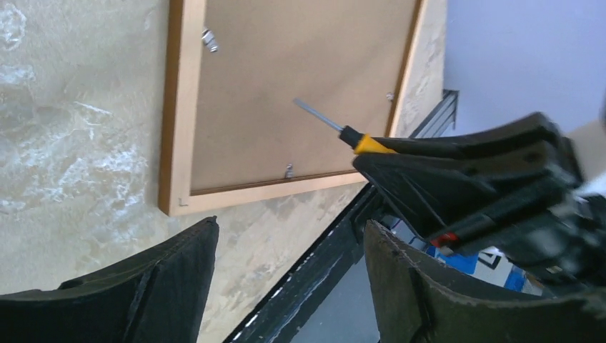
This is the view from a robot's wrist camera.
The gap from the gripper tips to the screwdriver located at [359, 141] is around 4.1in.
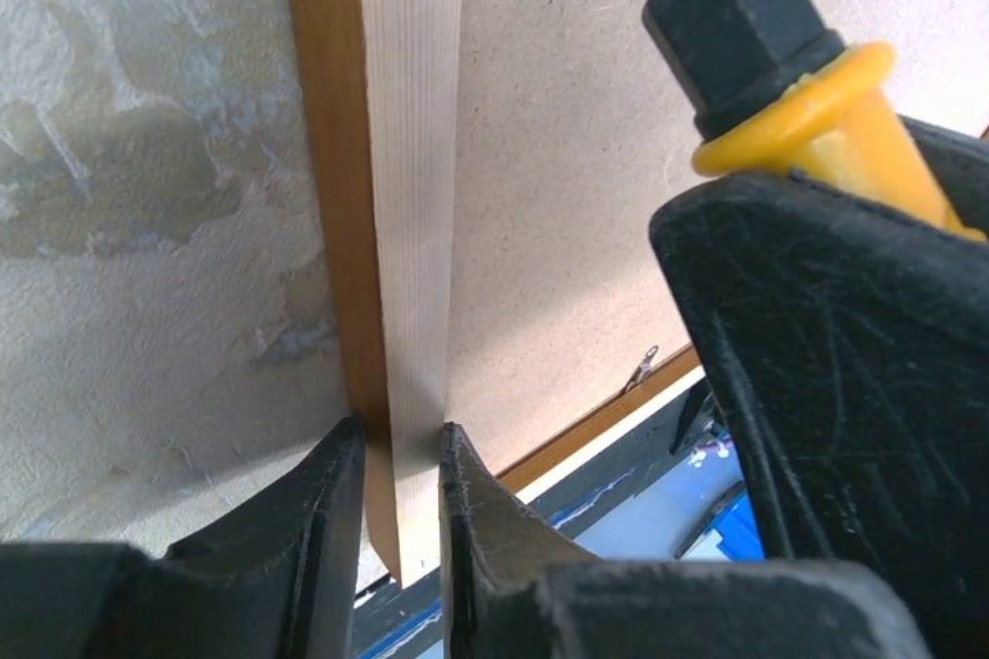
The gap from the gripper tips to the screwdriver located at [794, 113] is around 4.4in.
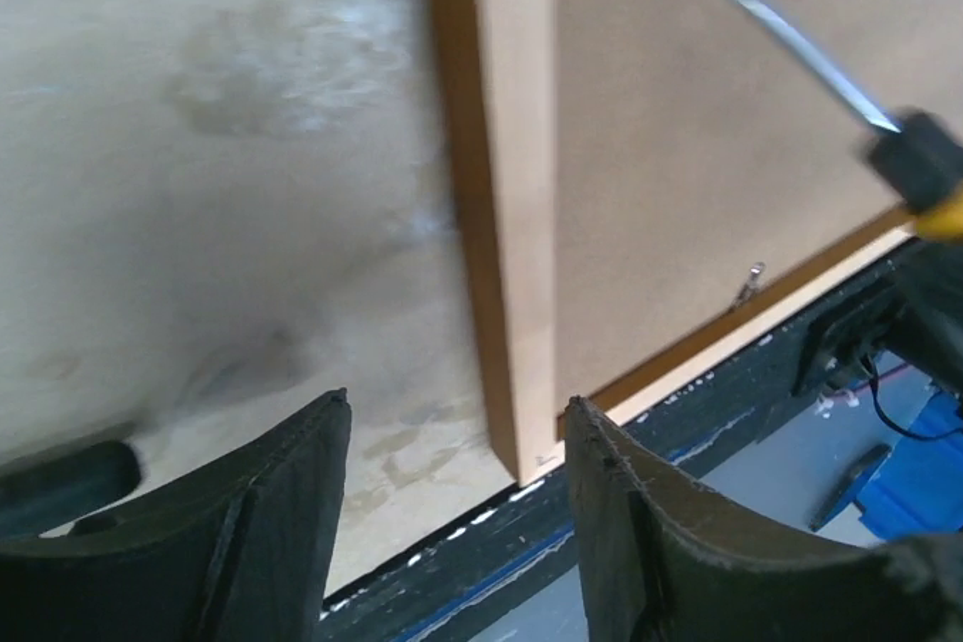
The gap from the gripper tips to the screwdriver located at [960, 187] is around 4.3in.
